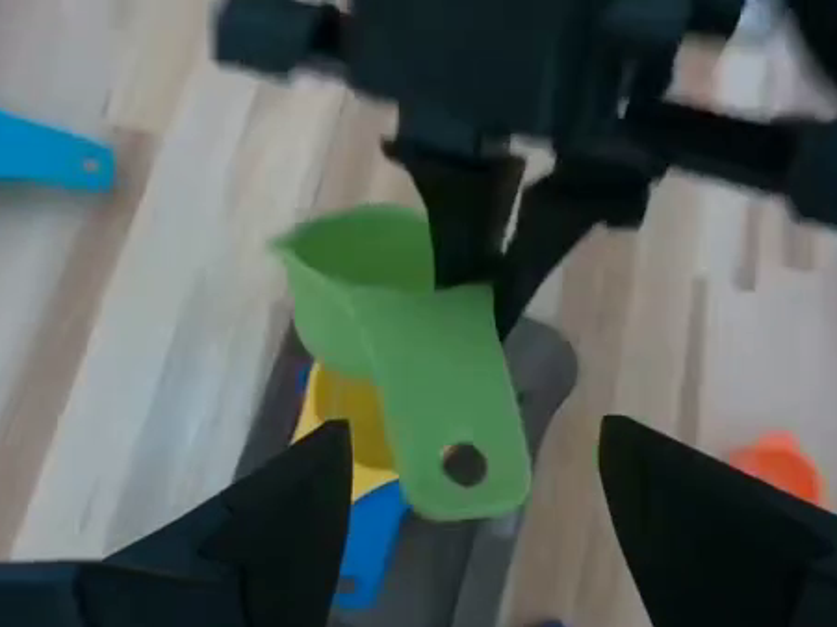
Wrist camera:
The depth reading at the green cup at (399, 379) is 6 inches.
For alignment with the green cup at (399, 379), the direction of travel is left.
